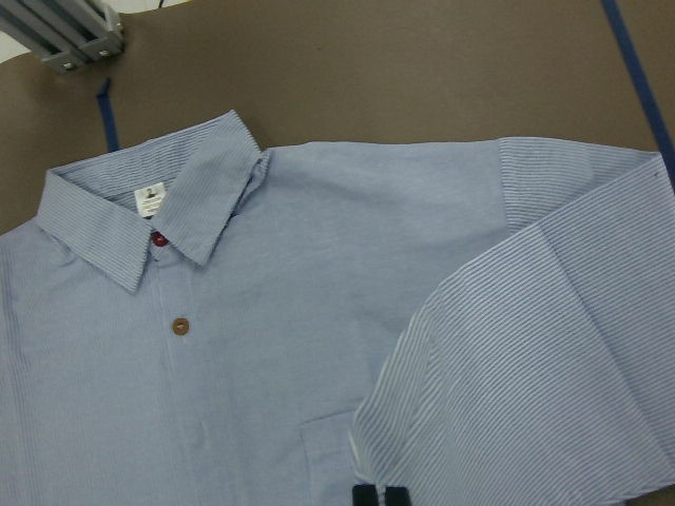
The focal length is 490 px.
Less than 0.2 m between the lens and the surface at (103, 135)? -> No.
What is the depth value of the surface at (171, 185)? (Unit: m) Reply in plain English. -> I'd say 0.370 m.
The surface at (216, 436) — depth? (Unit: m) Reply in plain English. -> Close to 0.351 m.
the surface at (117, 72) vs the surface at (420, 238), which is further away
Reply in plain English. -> Probably the surface at (117, 72).
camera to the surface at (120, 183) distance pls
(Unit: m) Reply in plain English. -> Roughly 0.394 m.
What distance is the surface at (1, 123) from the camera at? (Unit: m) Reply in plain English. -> Around 0.421 m.
